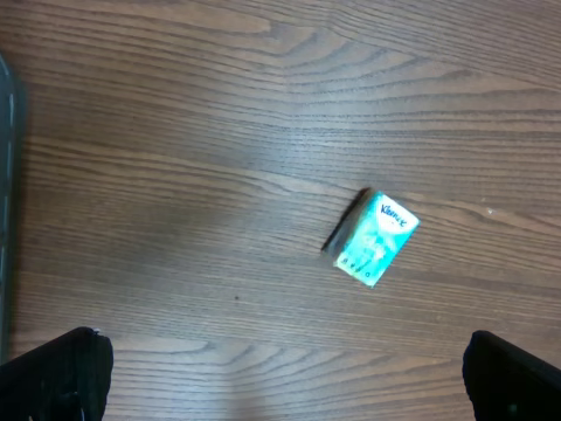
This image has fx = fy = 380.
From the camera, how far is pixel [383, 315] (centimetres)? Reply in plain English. The depth of pixel [383, 315] is 37 cm.
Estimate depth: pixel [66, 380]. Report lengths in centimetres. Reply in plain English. The depth of pixel [66, 380] is 8 cm.
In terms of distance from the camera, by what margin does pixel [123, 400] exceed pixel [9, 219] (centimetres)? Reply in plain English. With pixel [9, 219] set to zero depth, pixel [123, 400] sits at 6 cm.
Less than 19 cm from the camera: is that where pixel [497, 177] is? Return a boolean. false
